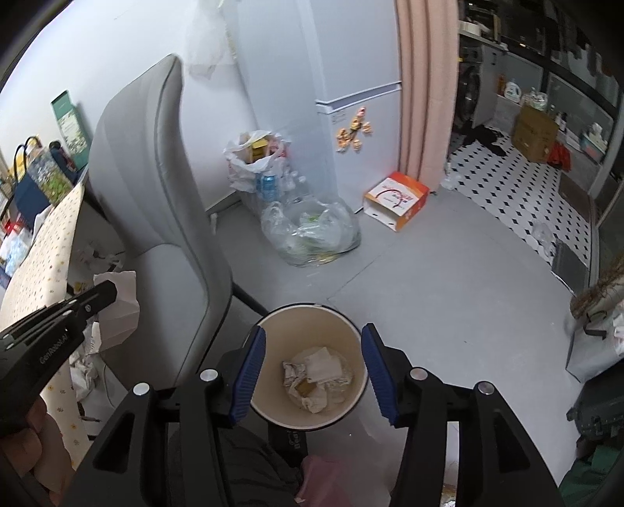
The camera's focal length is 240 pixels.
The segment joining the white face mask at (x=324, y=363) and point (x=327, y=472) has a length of 293 millimeters.
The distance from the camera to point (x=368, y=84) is 658 millimeters.
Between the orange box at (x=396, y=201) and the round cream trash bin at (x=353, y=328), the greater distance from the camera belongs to the orange box.
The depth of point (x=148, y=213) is 525 millimeters.
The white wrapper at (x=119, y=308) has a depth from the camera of 153 millimeters.
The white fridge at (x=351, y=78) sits 600 millimeters from the camera.
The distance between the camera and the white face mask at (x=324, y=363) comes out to 599 millimeters.
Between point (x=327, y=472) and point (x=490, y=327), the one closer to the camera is point (x=327, y=472).
